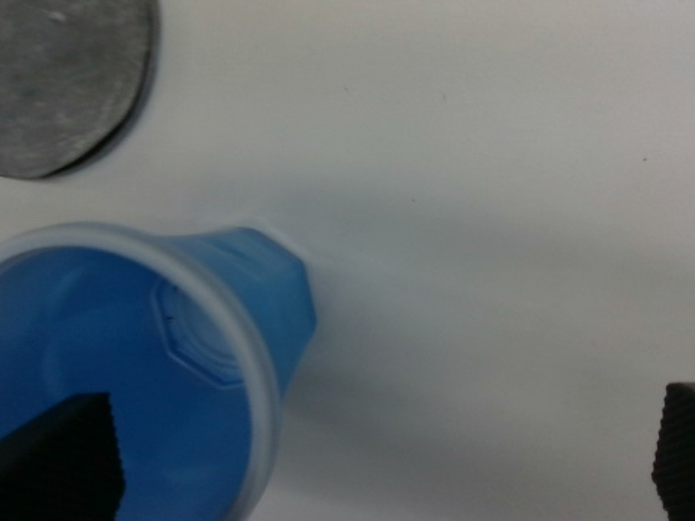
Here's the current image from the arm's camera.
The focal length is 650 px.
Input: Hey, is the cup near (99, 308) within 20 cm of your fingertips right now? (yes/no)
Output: Yes
